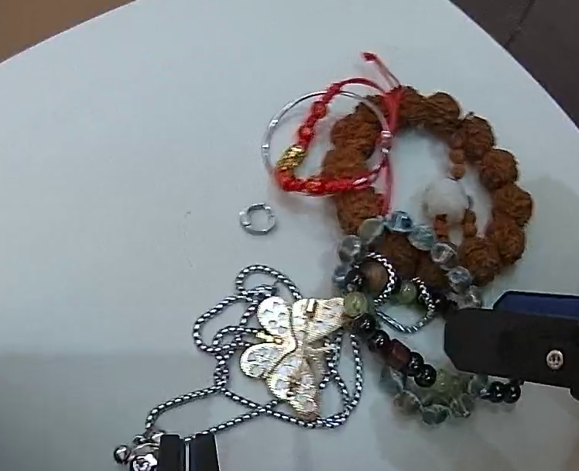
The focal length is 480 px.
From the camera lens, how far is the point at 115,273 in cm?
16.0

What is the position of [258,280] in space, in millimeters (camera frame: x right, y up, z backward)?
(-11, -16, -168)

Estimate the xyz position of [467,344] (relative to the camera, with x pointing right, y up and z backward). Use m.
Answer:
(0.053, -0.029, -0.129)

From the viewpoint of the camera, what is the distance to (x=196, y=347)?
153 millimetres

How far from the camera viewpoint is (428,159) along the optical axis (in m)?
0.20

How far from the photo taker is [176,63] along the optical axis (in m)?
0.21

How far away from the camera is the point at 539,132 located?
0.736ft

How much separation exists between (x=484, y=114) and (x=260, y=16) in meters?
0.12

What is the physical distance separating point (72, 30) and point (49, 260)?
133mm

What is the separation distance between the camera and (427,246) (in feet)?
0.52

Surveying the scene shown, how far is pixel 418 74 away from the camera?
0.23 meters

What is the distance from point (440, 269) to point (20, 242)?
0.510 feet

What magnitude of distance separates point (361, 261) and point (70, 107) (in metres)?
0.14

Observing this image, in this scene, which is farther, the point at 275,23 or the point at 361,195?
the point at 275,23

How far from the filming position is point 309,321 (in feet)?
0.53

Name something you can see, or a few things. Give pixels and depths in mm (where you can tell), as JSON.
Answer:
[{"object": "gold butterfly pendant", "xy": [296, 355], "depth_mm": 157}, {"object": "small silver ring", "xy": [258, 217]}, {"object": "silver chain necklace", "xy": [220, 390]}, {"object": "white table", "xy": [23, 173], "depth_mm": 173}]

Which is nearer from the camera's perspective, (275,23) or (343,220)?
(343,220)

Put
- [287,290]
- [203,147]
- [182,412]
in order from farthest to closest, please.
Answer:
[203,147] → [287,290] → [182,412]
